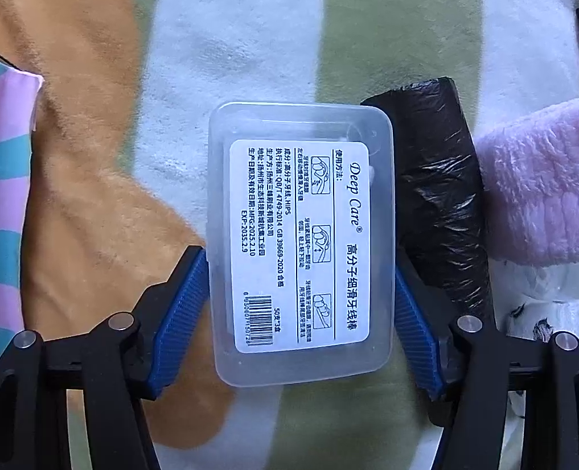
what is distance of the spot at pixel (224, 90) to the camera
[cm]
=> 10.5 cm
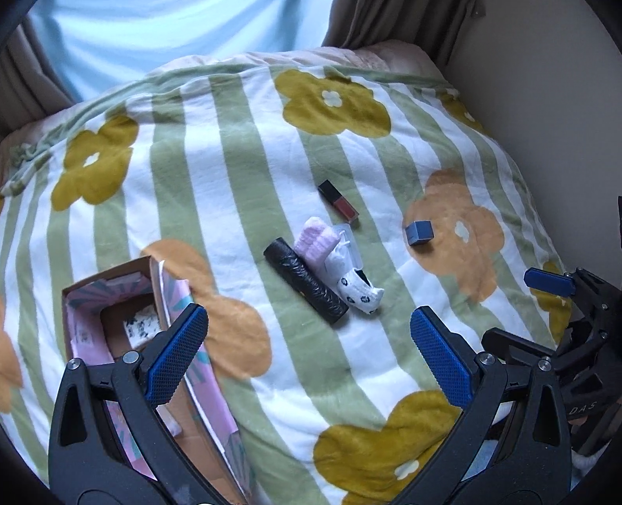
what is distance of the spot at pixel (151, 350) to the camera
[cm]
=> 7.1 cm
